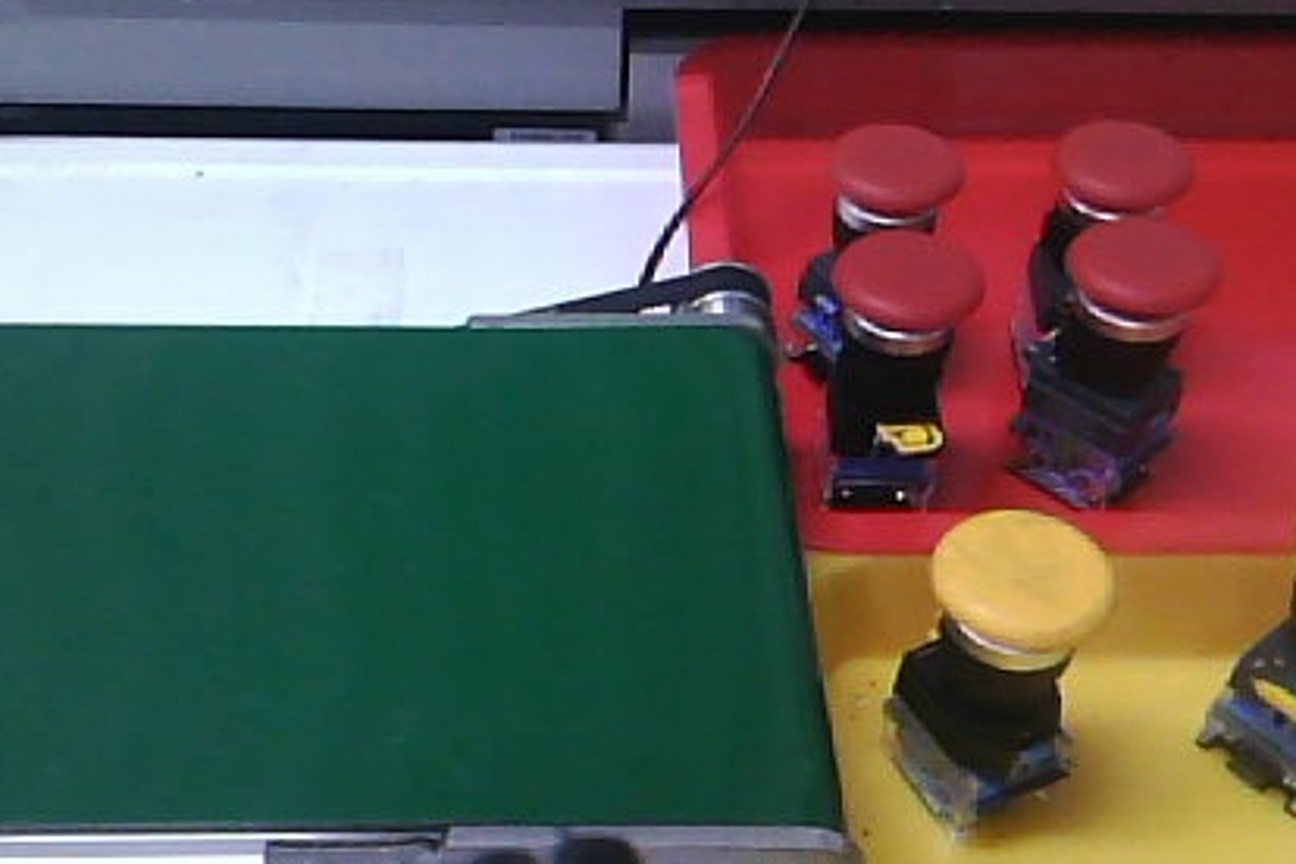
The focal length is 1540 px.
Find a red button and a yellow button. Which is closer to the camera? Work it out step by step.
Red button: pixel (1122, 167), depth ≈ 42.5 cm
Yellow button: pixel (1025, 580), depth ≈ 32.3 cm
Compare the depths: 32.3 < 42.5
Answer: yellow button
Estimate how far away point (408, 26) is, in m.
0.552
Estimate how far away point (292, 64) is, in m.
0.565
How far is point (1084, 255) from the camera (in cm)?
39.9
